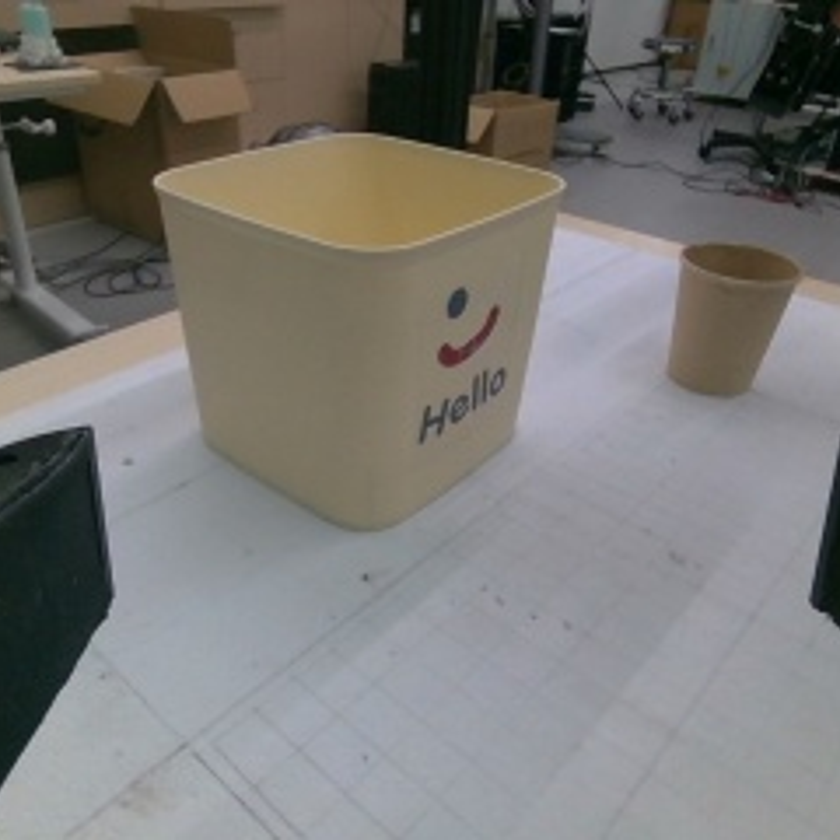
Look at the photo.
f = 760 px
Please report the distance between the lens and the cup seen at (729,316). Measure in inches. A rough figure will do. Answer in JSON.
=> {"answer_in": 18}
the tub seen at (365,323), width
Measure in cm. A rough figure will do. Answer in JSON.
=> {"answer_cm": 18}
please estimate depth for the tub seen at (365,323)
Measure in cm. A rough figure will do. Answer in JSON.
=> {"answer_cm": 31}
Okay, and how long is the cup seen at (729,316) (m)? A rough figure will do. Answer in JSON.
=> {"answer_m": 0.10}
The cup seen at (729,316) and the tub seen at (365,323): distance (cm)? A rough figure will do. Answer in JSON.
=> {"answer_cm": 27}
